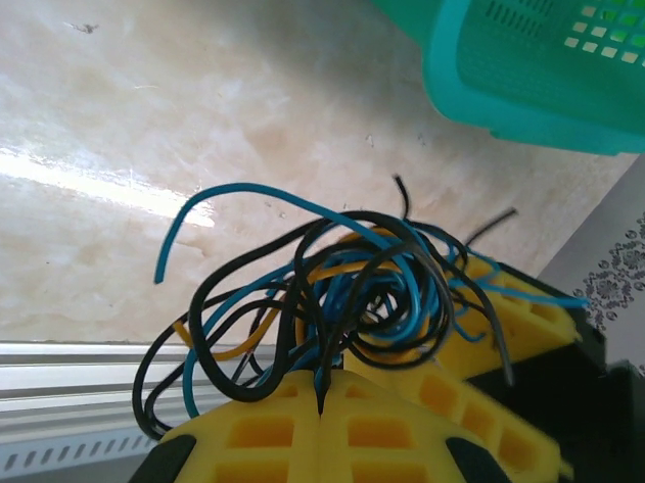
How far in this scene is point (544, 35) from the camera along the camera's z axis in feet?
1.013

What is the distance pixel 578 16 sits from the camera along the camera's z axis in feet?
0.988

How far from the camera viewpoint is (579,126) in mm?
212

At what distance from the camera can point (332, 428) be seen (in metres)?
0.067

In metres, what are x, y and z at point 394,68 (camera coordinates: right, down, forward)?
(0.046, -0.112, 0.261)

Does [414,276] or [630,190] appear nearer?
[414,276]

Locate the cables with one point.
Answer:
(334,294)

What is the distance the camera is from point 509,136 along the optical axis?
0.607 feet

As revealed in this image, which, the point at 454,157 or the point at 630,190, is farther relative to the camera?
the point at 630,190

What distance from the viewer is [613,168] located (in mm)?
557

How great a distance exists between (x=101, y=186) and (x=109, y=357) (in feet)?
0.427

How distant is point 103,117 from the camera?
0.614 feet

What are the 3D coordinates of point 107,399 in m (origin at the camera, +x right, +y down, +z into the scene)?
(-0.158, 0.117, 0.290)

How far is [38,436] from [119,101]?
244 millimetres

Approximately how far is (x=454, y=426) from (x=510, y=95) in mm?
158

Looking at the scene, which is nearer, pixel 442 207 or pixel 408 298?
pixel 408 298

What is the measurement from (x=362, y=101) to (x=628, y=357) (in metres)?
0.615

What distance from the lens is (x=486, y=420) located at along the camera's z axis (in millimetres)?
108
